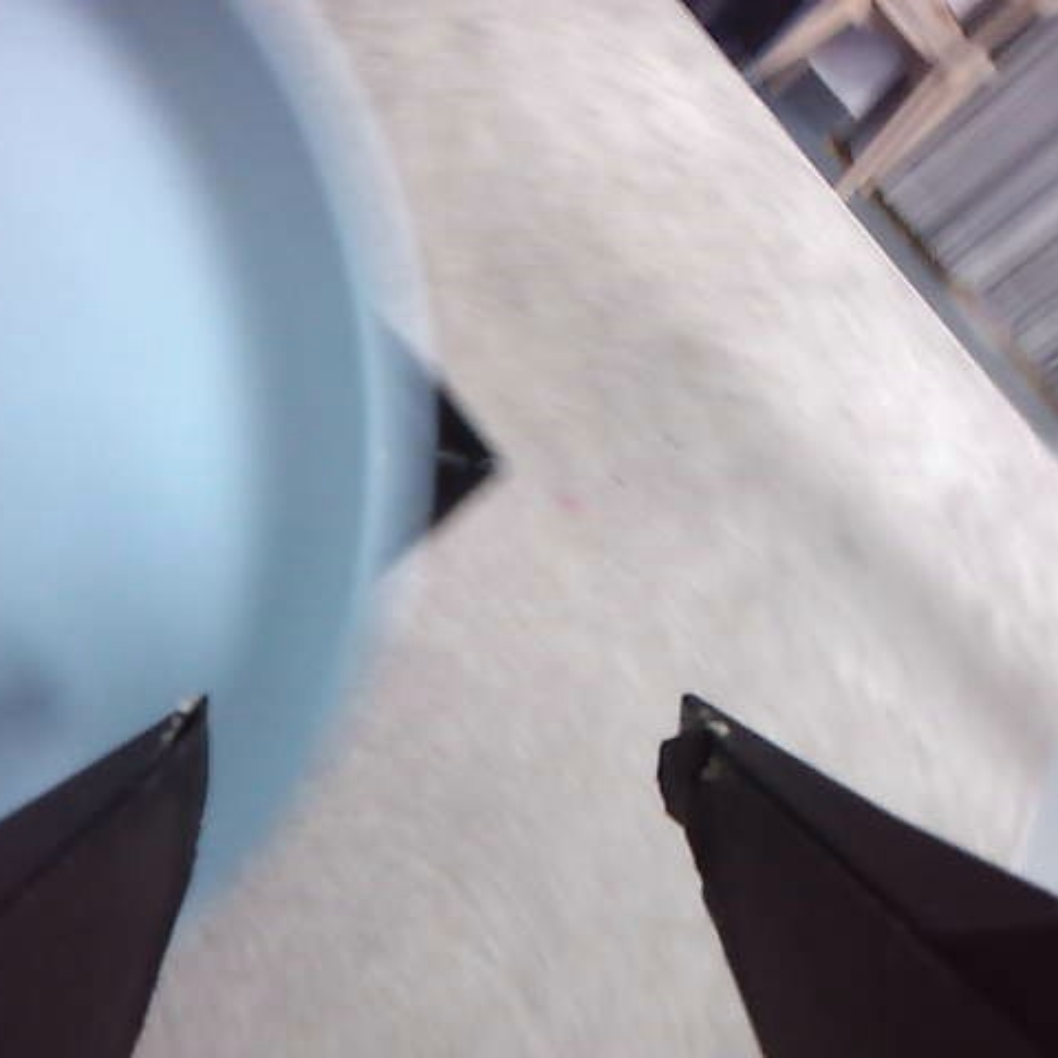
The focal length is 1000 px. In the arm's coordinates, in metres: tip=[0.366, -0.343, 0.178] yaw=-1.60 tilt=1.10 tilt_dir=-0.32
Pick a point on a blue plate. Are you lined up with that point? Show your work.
Blue plate: at (12, 397)
Going straight down, the gripper lands at: (123, 1002)
Error right in the image ≈ -0.065 m
Error up in the image ≈ 0.084 m
Image right, in the arm's axes = (cos(yaw), sin(yaw)) = (cos(-1.60), sin(-1.60)) = (-0.029, -1.000)
Image up, in the arm's axes = (-sin(yaw), cos(yaw)) = (1.000, -0.029)
Move = error right × image right + error up × image up = -0.065 × (-0.029, -1.000) + 0.084 × (1.000, -0.029) = (0.086, 0.063) m
New position = tip + move = (0.366, -0.343) + (0.086, 0.063) = (0.452, -0.280) m
Distance to move = √(0.086² + 0.063²) = 0.107 m
Lined up (within 0.02 m)? 0.107 ≥ 0.02, so no
